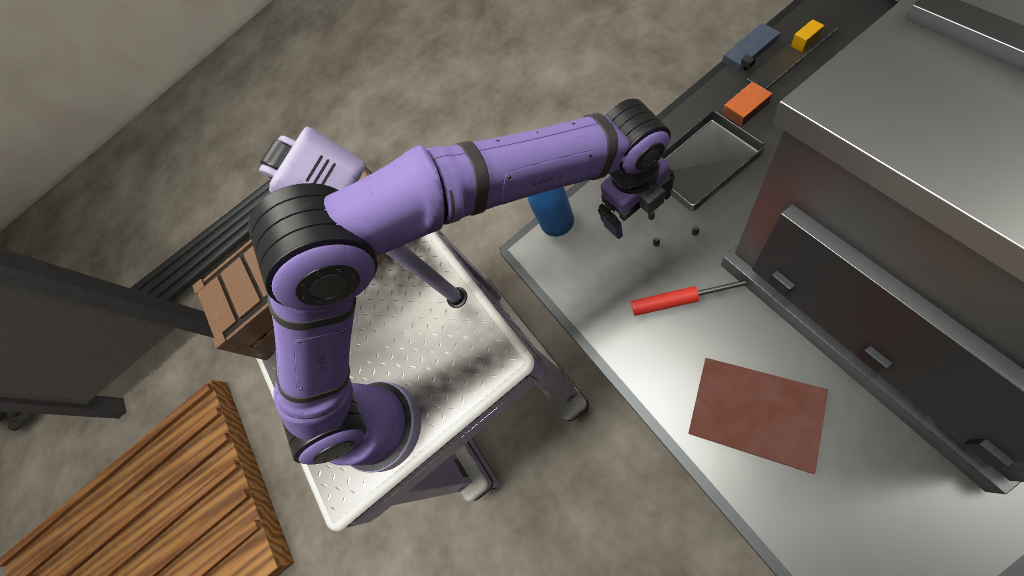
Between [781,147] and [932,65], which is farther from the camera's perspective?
[781,147]

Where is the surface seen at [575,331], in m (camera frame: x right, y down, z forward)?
(0.149, 0.102, 1.043)

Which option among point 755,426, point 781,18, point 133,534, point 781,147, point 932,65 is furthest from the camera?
point 133,534

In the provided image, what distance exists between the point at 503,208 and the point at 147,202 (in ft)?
8.752

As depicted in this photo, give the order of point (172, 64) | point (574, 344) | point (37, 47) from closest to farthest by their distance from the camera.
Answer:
point (574, 344), point (37, 47), point (172, 64)

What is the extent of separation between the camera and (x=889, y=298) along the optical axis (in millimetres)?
603

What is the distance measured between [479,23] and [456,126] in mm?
762

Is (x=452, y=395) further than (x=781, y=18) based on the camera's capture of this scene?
No

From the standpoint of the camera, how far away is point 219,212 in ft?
9.379

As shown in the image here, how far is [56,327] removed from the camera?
1.967 meters

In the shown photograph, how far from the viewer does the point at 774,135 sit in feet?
3.485

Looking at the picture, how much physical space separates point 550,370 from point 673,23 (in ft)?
6.839

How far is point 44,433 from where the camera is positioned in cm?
264.9

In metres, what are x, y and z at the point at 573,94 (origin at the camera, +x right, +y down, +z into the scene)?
(0.325, -1.021, 2.349)

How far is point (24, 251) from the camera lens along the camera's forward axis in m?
3.360

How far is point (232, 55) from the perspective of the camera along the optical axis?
3432 mm

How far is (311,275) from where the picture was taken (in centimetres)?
42.1

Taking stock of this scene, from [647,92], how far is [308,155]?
2.096 m

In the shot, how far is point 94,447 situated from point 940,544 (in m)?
3.554

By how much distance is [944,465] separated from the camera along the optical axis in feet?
2.537

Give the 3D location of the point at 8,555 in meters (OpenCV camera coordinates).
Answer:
(-2.542, 1.351, 2.247)

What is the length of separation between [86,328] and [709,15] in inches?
132.53
